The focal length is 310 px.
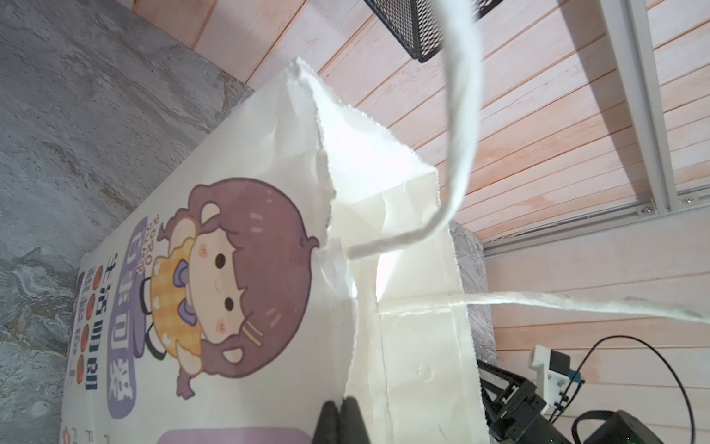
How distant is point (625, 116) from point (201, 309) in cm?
63.1

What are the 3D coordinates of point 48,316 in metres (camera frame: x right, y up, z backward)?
(-0.244, -0.070, -0.231)

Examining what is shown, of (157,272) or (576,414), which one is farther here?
(576,414)

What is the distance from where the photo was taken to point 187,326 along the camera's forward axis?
0.119m

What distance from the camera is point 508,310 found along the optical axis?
83.5 cm

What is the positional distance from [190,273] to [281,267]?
0.047 metres

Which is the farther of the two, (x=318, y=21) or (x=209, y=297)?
(x=318, y=21)

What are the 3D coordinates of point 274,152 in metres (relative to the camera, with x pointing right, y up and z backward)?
(-0.029, 0.023, -0.112)

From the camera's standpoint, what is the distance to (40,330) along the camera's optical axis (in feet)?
0.742

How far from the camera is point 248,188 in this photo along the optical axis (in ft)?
0.376

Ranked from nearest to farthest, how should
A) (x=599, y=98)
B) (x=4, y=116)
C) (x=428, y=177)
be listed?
(x=428, y=177) → (x=4, y=116) → (x=599, y=98)

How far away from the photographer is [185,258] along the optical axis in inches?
5.02

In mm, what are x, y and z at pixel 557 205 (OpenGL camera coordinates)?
(457, 34, -728)

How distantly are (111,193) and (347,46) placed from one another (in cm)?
30.2

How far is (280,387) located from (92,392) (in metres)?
0.157

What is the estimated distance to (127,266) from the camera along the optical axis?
0.161 meters

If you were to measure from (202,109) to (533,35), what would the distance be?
40.5 centimetres

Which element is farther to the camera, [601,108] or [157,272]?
[601,108]

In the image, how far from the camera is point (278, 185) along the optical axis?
10.9 cm

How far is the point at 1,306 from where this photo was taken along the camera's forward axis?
215mm

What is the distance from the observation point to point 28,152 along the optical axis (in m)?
0.251

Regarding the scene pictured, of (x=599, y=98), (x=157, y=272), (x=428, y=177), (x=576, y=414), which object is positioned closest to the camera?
(x=157, y=272)

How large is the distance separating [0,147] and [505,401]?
589mm
